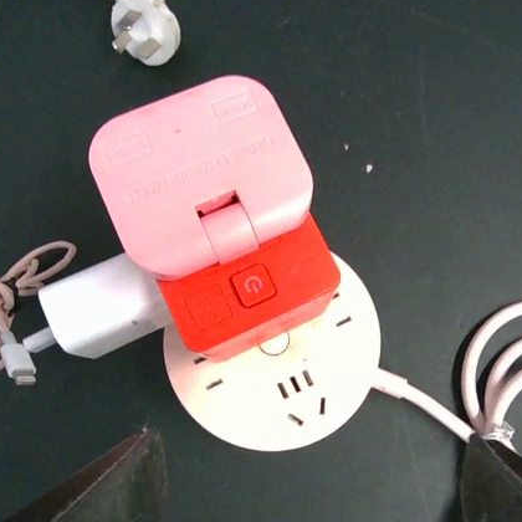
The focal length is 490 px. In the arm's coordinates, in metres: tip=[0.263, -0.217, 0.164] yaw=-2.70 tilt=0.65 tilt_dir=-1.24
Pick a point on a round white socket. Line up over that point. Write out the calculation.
Round white socket: at (281, 395)
Going straight down, the gripper lands at: (292, 425)
Offset right in the picture ≈ -0.005 m
Offset up in the picture ≈ 0.013 m
Picture right, in the arm's axes = (cos(yaw), sin(yaw)) = (cos(-2.70), sin(-2.70)) = (-0.904, -0.427)
Picture up, in the arm's axes = (-sin(yaw), cos(yaw)) = (0.427, -0.904)
Move = offset right * picture right + offset up * picture up = -0.005 * (-0.904, -0.427) + 0.013 * (0.427, -0.904) = (0.010, -0.010) m
Goal = tip + move = (0.263, -0.217) + (0.010, -0.010) = (0.273, -0.227) m
Length of the move = sqrt(0.010^2 + (-0.010)^2) = 0.014 m
Lined up before moving (within 0.02 m)? 0.014 < 0.02, so yes
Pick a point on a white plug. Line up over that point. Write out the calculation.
White plug: at (146, 29)
Going straight down, the gripper lands at: (292, 425)
Offset right in the picture ≈ -0.079 m
Offset up in the picture ≈ 0.198 m
Picture right, in the arm's axes = (cos(yaw), sin(yaw)) = (cos(-2.70), sin(-2.70)) = (-0.904, -0.427)
Picture up, in the arm's axes = (-sin(yaw), cos(yaw)) = (0.427, -0.904)
Move = offset right * picture right + offset up * picture up = -0.079 * (-0.904, -0.427) + 0.198 * (0.427, -0.904) = (0.156, -0.145) m
Goal = tip + move = (0.263, -0.217) + (0.156, -0.145) = (0.419, -0.362) m
Length of the move = sqrt(0.156^2 + (-0.145)^2) = 0.213 m
Lined up before moving (within 0.02 m)? 0.213 >= 0.02, so no
